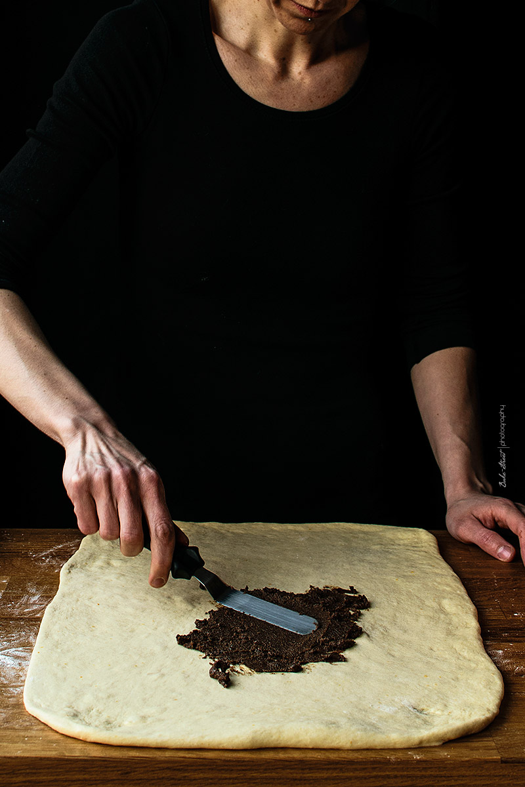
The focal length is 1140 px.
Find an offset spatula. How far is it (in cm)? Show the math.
Pixel: (233, 597)
Endpoints: (145, 543), (310, 633)
Size in the image = √((310 - 145)² + (633 - 543)²) = 188 px
Physical size ≈ 18.9 cm
Depth = focal length · physical size / size in the image = 1140 · 18.9 / 188 = 114.6 cm
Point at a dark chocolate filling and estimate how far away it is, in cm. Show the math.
Pixel: (275, 640)
Endpoints: (178, 643), (367, 605)
Size in the image = √((367 - 178)² + (643 - 605)²) = 193 px
Physical size ≈ 18.8 cm
Depth = focal length · physical size / size in the image = 1140 · 18.8 / 193 = 111.0 cm
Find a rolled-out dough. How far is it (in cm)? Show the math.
Pixel: (311, 707)
Endpoints: (31, 656), (480, 645)
Size in the image = √((480 - 31)² + (656 - 645)²) = 449 px
Physical size ≈ 42.7 cm
Depth = focal length · physical size / size in the image = 1140 · 42.7 / 449 = 108.4 cm
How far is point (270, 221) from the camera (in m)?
1.359
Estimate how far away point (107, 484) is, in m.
1.094
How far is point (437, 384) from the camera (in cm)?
143.4
